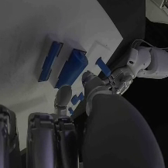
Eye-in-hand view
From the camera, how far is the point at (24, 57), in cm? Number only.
11.3
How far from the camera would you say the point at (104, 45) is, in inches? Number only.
10.4
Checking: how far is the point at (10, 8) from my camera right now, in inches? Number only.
2.7
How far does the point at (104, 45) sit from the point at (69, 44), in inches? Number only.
5.7
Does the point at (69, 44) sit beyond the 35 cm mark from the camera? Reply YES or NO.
NO
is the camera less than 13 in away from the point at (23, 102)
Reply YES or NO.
YES
